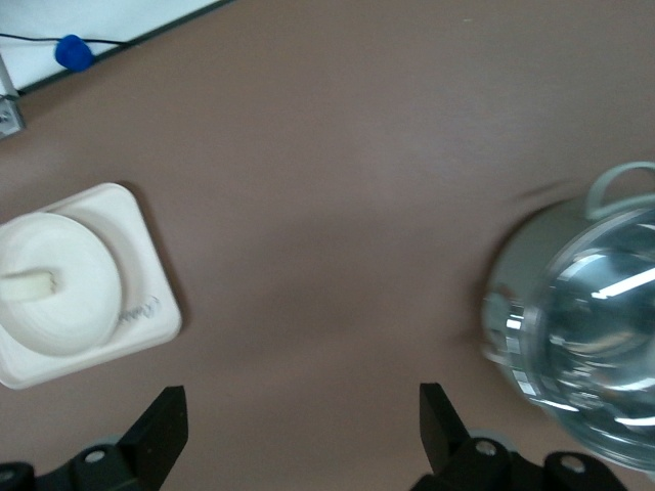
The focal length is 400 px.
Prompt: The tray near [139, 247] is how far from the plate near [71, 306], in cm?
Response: roughly 13.8 cm

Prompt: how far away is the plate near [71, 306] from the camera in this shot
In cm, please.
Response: roughly 54.6 cm

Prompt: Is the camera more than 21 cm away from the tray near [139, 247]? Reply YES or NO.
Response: YES

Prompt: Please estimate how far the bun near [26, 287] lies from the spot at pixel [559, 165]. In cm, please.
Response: roughly 68.5 cm

